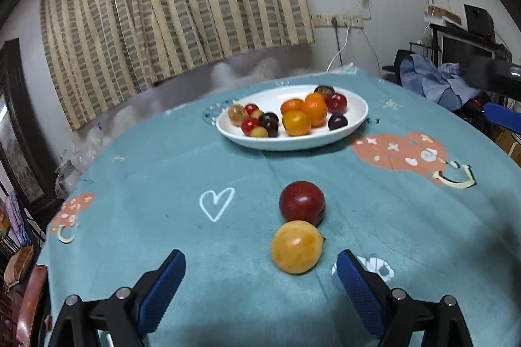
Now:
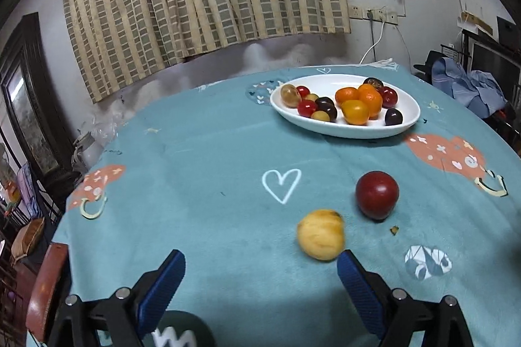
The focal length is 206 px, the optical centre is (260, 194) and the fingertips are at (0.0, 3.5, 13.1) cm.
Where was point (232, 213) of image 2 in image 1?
[172, 232]
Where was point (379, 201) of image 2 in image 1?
[300, 212]
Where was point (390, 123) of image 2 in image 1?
[333, 129]
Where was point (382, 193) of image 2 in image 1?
[303, 204]
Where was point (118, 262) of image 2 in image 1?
[85, 279]
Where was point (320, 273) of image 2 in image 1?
[242, 285]
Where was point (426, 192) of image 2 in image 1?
[366, 195]
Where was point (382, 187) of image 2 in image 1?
[303, 197]
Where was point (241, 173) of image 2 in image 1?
[184, 196]
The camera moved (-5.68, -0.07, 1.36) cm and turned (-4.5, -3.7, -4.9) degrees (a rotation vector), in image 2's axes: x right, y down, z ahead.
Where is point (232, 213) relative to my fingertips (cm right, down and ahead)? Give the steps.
In image 1: (172, 232)
Lens distortion: too large to triangulate
Estimated depth ≈ 20.0 cm
Right of the camera = (x − centre x) × depth ÷ focal length = (232 − 260) × 20.0 ÷ 206 = -2.7 cm
Down from the camera = (y − centre y) × depth ÷ focal length = (213 − 194) × 20.0 ÷ 206 = 1.8 cm
Offset = (right, down, depth) − fingertips = (-2.7, 1.8, 20.0) − (0.0, 3.5, 13.1) = (-2.7, -1.7, 6.9) cm
Is that point where the fingertips would close? no
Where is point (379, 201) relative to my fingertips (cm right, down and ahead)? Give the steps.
In image 1: (300, 212)
Lens distortion: too large to triangulate
Estimated depth ≈ 14.5 cm
Right of the camera ≈ 9.5 cm
Down from the camera ≈ 0.5 cm
Offset = (right, down, depth) − fingertips = (9.5, 0.5, 14.5) − (0.0, 3.5, 13.1) = (9.5, -3.0, 1.4) cm
Is that point where the fingertips would close? no
